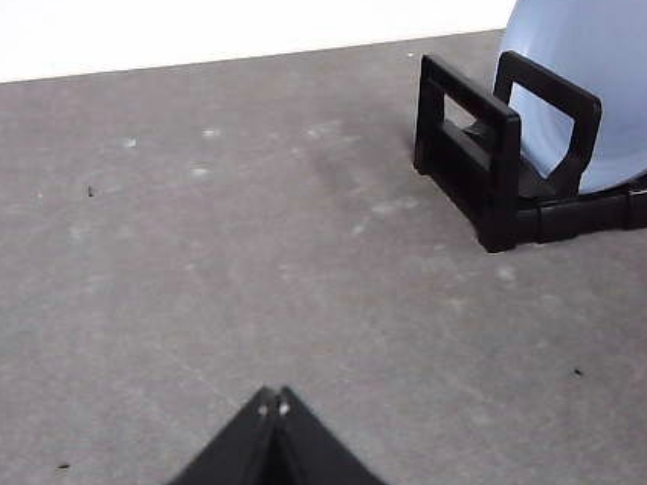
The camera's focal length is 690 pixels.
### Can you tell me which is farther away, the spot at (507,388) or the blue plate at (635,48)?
the blue plate at (635,48)

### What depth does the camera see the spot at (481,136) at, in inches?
18.3 in

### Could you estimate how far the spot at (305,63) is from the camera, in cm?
69.6 cm

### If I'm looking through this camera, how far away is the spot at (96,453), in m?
0.266 m

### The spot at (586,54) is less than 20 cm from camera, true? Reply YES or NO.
NO

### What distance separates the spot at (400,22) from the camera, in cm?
75.4 cm

